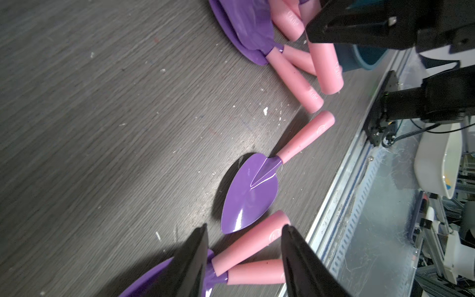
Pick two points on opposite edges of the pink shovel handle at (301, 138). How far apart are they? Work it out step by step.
True span ≈ 9.7 cm
Opposite edges: (280, 157), (331, 114)
Span in the image = √((331 - 280)² + (157 - 114)²) = 67 px
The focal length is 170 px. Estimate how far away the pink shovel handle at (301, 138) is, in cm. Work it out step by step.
Distance from the camera = focal length × true span / span in the image = 170 × 9.7 / 67 = 24.6 cm
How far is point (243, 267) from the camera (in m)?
0.202
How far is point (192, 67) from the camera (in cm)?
17.9
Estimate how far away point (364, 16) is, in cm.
13.5
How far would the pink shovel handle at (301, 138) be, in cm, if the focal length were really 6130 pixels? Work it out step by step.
Distance from the camera = focal length × true span / span in the image = 6130 × 9.7 / 67 = 887.5 cm
